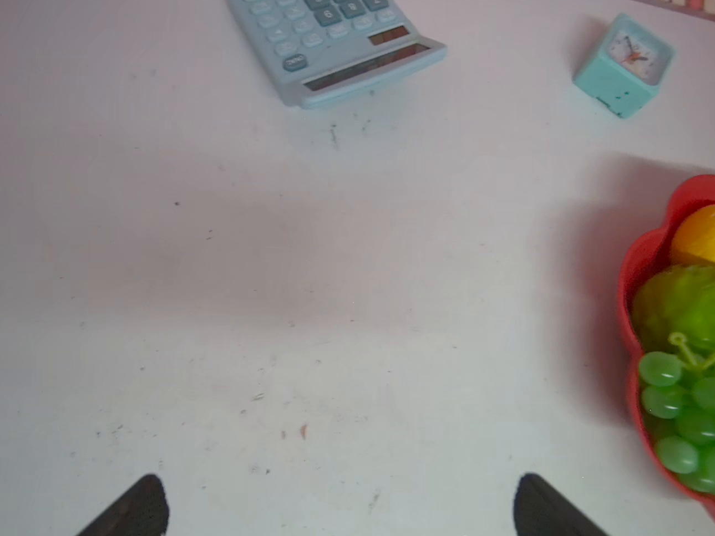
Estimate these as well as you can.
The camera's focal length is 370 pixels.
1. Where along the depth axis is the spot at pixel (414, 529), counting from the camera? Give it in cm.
22.6 centimeters
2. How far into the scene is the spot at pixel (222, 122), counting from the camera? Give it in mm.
273 millimeters
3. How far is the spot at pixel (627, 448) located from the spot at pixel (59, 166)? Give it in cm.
43.2 centimeters
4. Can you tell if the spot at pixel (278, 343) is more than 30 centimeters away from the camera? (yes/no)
no
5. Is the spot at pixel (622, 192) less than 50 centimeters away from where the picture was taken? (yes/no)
yes
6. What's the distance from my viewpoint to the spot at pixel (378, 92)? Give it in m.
0.309 meters
